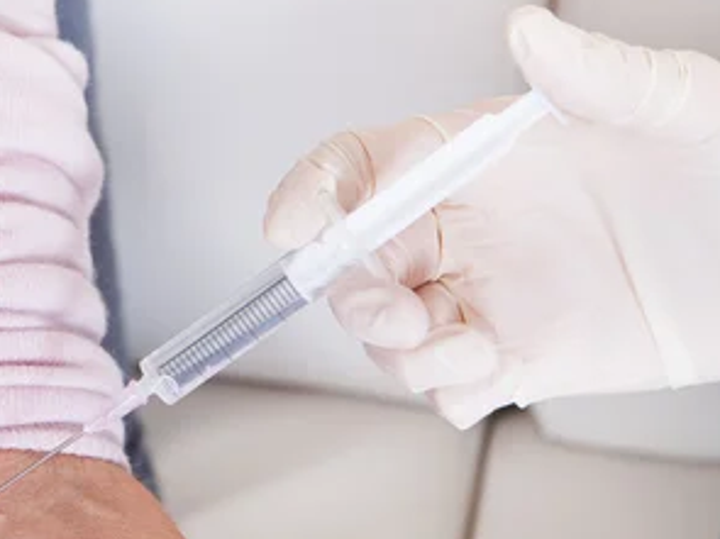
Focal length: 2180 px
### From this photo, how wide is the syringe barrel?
13mm

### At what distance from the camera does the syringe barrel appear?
551mm

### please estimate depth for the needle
546mm

